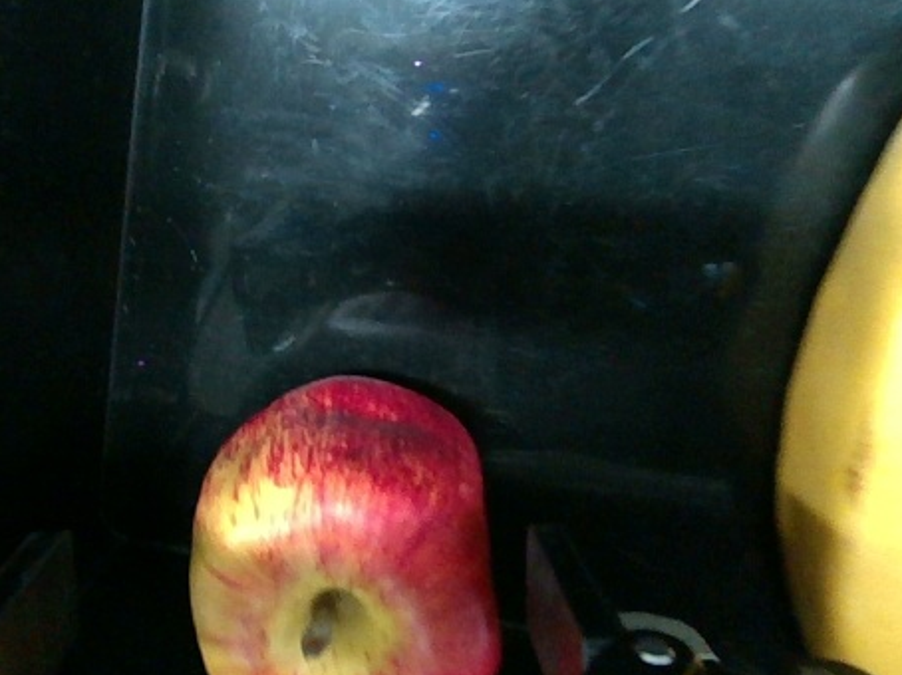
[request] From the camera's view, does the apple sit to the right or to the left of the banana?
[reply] left
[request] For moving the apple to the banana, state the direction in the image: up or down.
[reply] up
